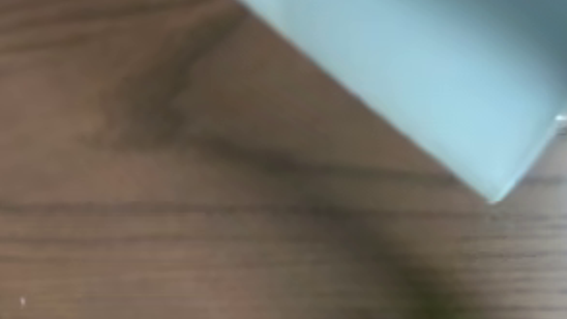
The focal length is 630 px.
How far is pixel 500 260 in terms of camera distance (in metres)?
0.207

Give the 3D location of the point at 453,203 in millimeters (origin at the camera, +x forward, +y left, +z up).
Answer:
(204, -56, -15)

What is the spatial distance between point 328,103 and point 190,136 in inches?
2.35

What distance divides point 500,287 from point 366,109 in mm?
79

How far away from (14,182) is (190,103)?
0.394 ft

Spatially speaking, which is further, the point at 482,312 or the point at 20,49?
the point at 20,49

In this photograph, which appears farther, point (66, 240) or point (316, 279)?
point (66, 240)

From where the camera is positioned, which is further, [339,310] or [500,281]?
[339,310]

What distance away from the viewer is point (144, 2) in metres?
0.216

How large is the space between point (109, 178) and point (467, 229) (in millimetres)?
150

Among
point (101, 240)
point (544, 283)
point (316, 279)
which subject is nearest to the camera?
point (544, 283)

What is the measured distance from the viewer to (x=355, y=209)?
8.77 inches

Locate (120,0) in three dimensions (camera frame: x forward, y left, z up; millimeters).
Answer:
(220, 55, 54)

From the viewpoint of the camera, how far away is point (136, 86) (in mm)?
237

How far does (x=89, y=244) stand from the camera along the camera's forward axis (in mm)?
303

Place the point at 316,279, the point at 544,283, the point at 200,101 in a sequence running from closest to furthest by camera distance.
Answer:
the point at 544,283, the point at 200,101, the point at 316,279

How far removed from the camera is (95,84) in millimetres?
245

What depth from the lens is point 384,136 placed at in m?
0.202

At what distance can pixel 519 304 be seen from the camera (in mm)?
213

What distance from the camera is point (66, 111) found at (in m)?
0.260

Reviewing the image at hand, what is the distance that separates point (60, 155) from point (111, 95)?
49 millimetres

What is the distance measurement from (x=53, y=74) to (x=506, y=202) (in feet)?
0.578

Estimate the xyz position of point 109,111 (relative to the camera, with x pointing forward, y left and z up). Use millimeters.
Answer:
(250, 67, 19)
